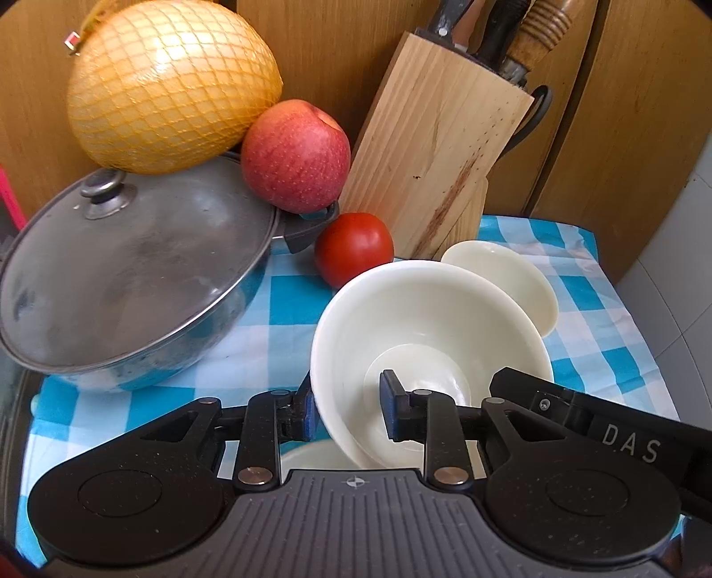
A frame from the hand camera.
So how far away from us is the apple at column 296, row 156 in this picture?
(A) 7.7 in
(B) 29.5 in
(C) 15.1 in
(A) 7.7 in
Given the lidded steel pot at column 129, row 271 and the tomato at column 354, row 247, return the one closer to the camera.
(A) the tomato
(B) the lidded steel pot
(B) the lidded steel pot
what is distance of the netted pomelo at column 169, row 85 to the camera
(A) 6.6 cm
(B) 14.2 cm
(B) 14.2 cm
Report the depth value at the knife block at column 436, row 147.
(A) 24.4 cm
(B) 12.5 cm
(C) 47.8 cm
(A) 24.4 cm
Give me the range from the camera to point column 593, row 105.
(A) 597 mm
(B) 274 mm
(B) 274 mm
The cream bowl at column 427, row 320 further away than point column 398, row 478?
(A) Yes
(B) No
(A) Yes
